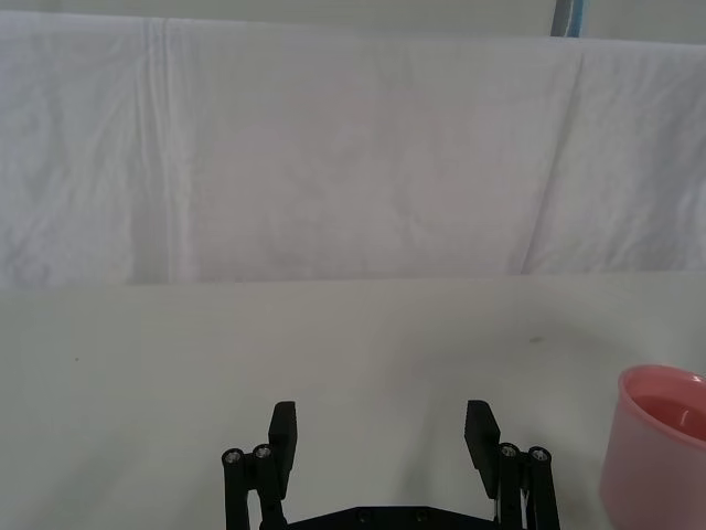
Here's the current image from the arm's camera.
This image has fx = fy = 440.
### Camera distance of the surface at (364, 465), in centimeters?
Estimated at 31.9 cm.

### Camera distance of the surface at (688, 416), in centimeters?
Estimated at 28.5 cm.

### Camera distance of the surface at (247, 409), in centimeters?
Estimated at 36.4 cm.

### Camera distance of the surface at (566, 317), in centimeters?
Estimated at 52.0 cm.

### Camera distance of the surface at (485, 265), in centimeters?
Estimated at 66.6 cm.

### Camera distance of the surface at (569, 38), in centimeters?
Estimated at 55.3 cm.

